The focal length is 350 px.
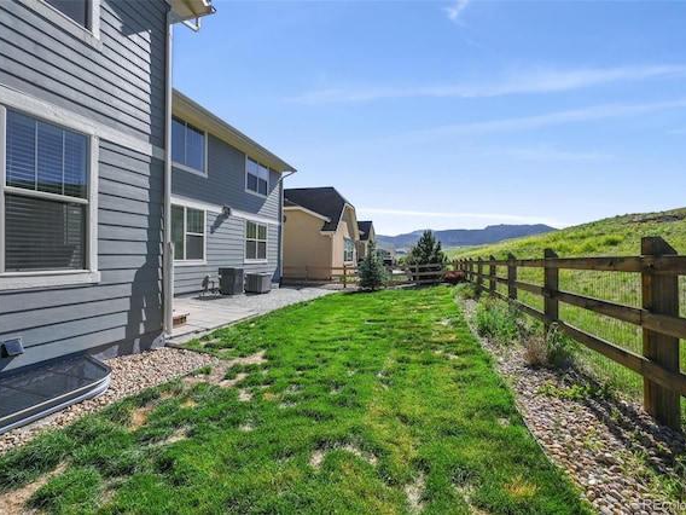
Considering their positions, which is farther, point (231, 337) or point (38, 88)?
point (231, 337)

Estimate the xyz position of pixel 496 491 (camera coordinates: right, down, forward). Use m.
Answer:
(0.89, 1.35, 2.05)

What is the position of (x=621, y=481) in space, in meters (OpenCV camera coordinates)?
(1.63, 1.32, 2.11)

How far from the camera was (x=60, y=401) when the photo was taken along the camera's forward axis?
10.6 feet

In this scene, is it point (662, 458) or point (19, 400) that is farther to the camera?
point (19, 400)

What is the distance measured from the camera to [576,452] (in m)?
2.43

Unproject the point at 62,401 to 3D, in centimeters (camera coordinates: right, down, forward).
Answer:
(-264, 136, 325)

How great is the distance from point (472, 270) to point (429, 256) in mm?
3408

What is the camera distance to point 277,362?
4713 millimetres

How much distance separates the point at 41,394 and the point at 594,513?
434 cm

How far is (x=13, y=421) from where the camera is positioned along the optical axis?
2853 millimetres

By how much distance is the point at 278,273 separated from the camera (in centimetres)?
1627

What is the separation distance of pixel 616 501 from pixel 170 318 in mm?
5865

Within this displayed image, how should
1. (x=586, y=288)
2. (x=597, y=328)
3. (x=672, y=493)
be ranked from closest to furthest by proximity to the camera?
(x=672, y=493)
(x=597, y=328)
(x=586, y=288)

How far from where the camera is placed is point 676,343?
8.72 feet

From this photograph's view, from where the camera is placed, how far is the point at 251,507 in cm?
194

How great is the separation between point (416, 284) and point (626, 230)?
1471cm

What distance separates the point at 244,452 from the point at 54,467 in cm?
129

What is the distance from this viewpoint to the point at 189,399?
11.6 feet

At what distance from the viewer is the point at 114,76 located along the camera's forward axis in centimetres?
476

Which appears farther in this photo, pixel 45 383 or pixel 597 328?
pixel 597 328

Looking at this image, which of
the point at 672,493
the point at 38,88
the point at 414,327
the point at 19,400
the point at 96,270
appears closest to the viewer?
the point at 672,493

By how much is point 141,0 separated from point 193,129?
17.9 feet
